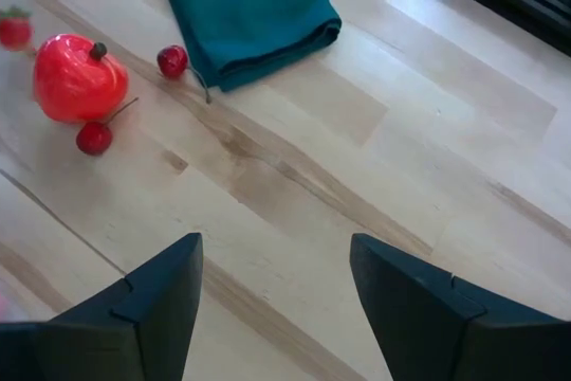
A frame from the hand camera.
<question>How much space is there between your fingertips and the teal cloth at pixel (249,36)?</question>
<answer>About 0.211 m straight-line.</answer>
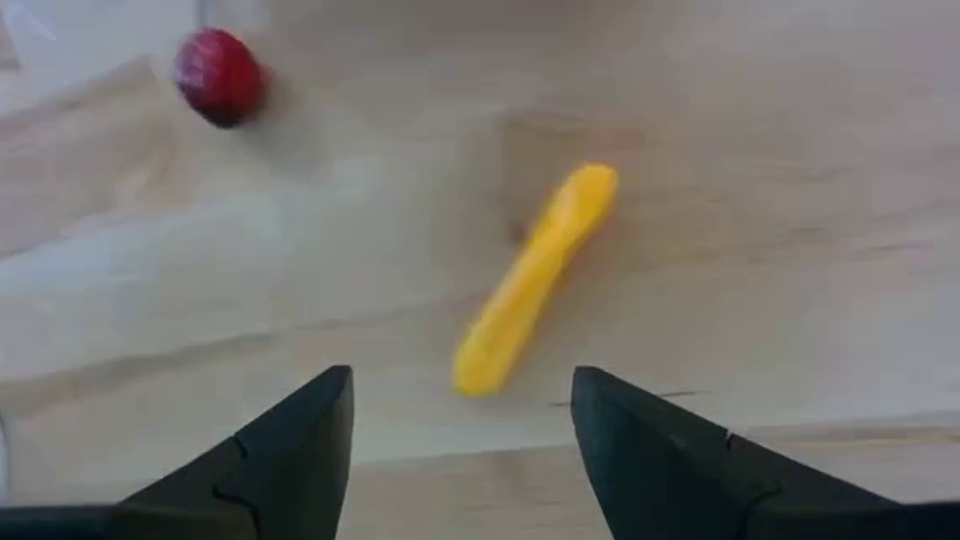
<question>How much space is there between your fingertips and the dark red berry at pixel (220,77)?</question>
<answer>About 0.098 m straight-line.</answer>
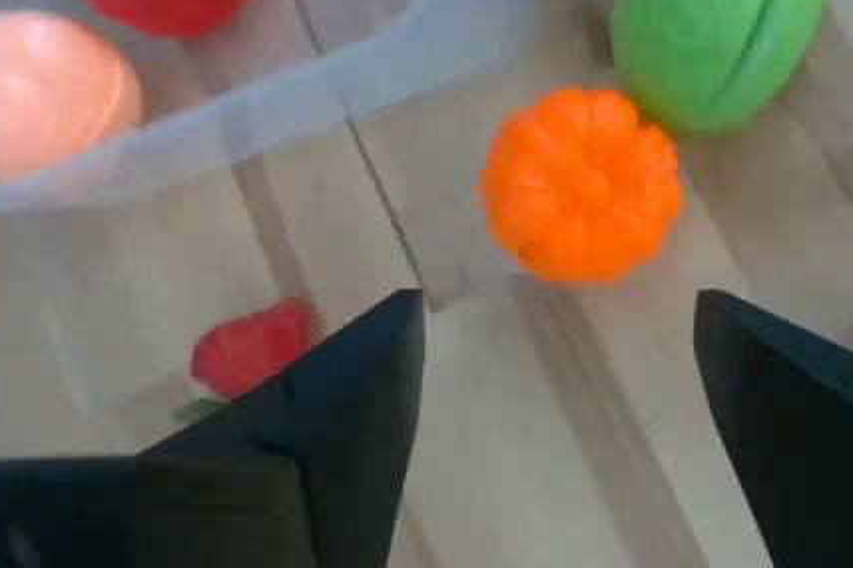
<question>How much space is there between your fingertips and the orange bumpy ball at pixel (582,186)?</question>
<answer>About 0.055 m straight-line.</answer>
